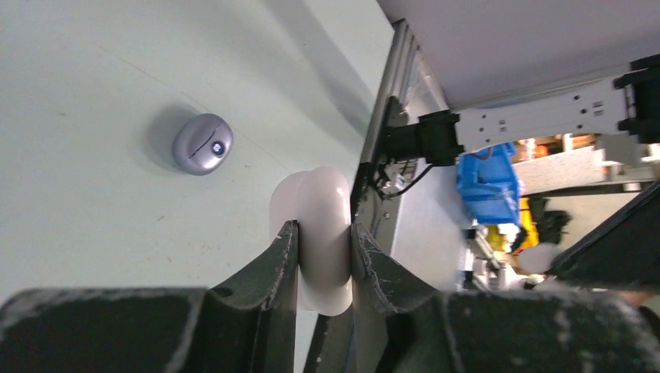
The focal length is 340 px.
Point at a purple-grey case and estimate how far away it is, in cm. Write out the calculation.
Pixel: (202, 144)
Opposite edges: (184, 171), (220, 117)
Span in the image = sqrt((220 - 184)^2 + (171 - 117)^2) = 65 px
Real span ≈ 6.3 cm
Distance = focal length * real span / span in the image = 340 * 6.3 / 65 = 33.0 cm
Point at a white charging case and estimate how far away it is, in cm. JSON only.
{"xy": [311, 203], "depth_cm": 14.1}
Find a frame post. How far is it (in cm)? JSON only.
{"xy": [381, 148], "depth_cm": 59.0}
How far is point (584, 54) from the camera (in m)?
0.71
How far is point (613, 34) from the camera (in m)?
0.66
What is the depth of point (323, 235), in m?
0.13
